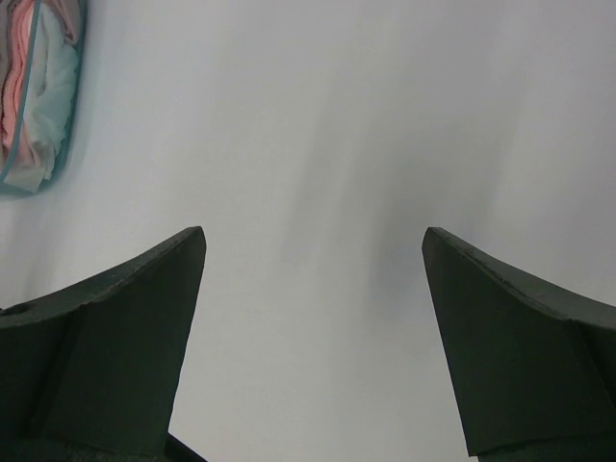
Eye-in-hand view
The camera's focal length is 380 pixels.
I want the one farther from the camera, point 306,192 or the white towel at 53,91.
My answer is the white towel at 53,91.

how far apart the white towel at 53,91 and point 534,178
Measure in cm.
roughly 49.7 cm

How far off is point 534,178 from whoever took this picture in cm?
Maybe 25.8 cm.

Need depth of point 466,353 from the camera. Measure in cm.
Depth: 11.4 cm.

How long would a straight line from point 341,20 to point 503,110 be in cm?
approx 16.6 cm

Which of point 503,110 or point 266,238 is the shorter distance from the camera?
Point 503,110 sits closer.

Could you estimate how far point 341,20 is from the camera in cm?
The camera is 33.6 cm from point 341,20.

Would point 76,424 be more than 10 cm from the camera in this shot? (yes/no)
No

